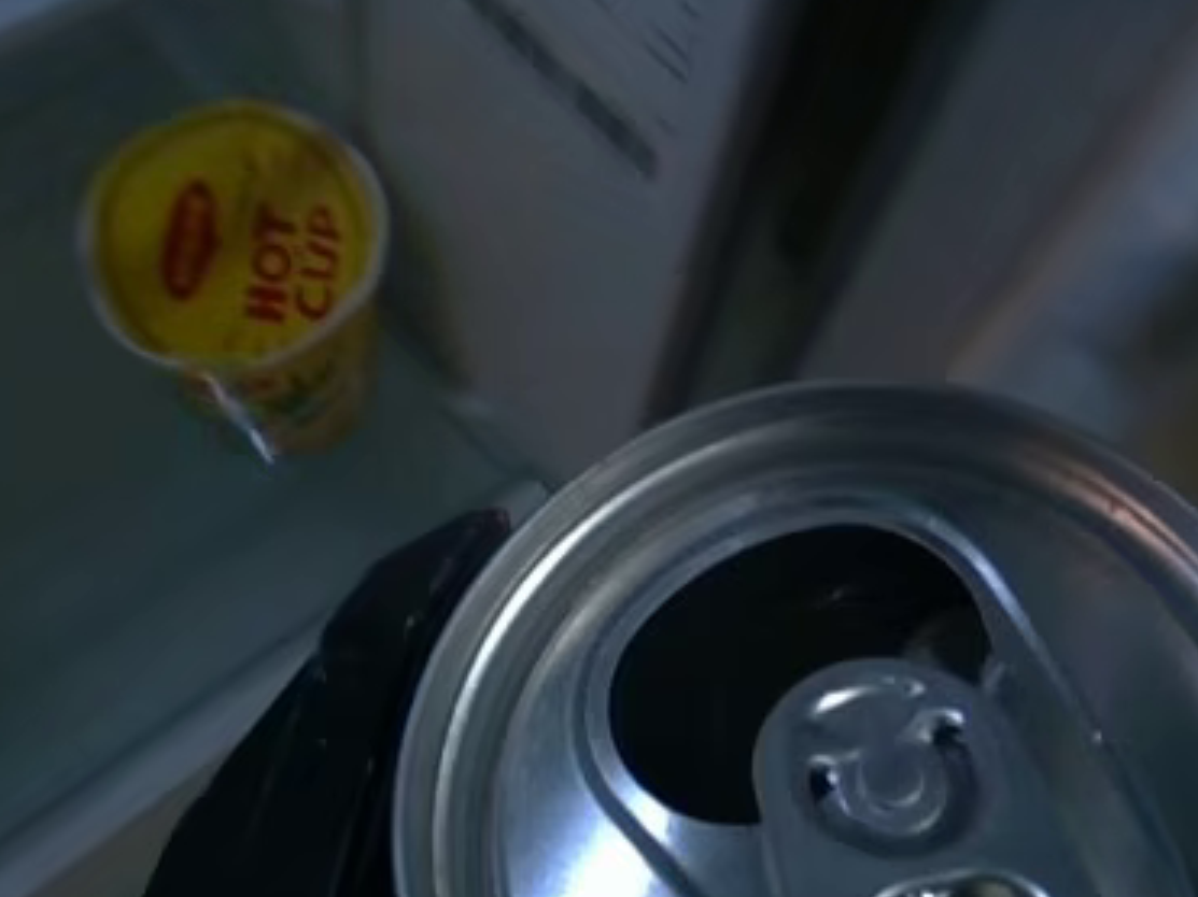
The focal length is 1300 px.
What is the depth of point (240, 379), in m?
0.393
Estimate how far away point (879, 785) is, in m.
0.068
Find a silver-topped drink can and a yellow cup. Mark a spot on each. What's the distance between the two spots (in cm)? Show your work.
Silver-topped drink can: pixel (889, 817), depth ≈ 6.7 cm
Yellow cup: pixel (234, 266), depth ≈ 41.8 cm
Gap across the image ≈ 18.7 cm
Depth gap = 41.8 - 6.7 = 35.1 cm
Straight-line distance = sqrt(gap across the image^2 + depth gap^2) = sqrt(18.7^2 + 35.1^2) = 39.8 cm
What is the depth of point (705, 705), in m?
0.074
